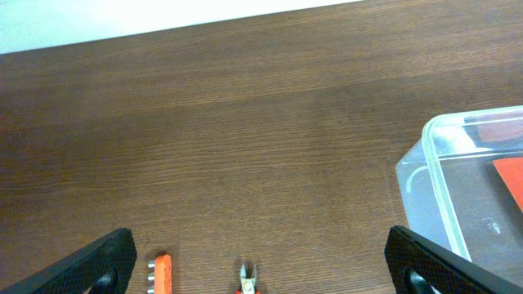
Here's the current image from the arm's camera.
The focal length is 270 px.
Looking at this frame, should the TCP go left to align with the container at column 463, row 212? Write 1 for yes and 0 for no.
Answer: 0
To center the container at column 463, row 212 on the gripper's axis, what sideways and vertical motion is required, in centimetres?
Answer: 21.6 centimetres to the right / 11.4 centimetres down
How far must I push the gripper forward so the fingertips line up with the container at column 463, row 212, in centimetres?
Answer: 15.1 centimetres
